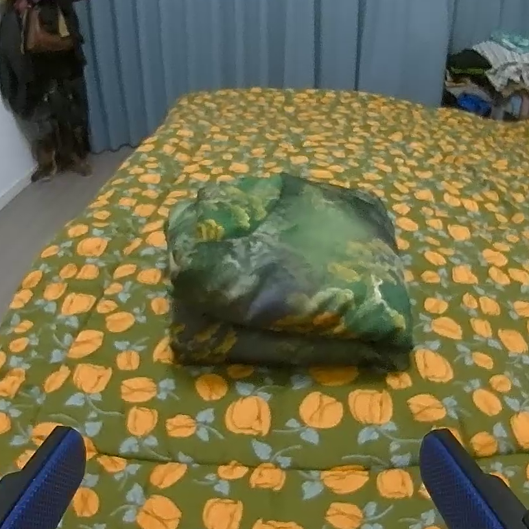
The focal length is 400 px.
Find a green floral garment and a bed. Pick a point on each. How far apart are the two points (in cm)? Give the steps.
Green floral garment: pixel (293, 271), depth ≈ 34.6 cm
Bed: pixel (513, 251), depth ≈ 57.6 cm
Offset across the image ≈ 42.1 cm
Depth offset = 57.6 − 34.6 = 23.0 cm
Total distance = √(offset across the image² + depth offset²) = √(42.1² + 23.0²) = 48.0 cm
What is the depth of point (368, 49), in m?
1.813
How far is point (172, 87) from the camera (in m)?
2.103
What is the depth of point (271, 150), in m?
0.898
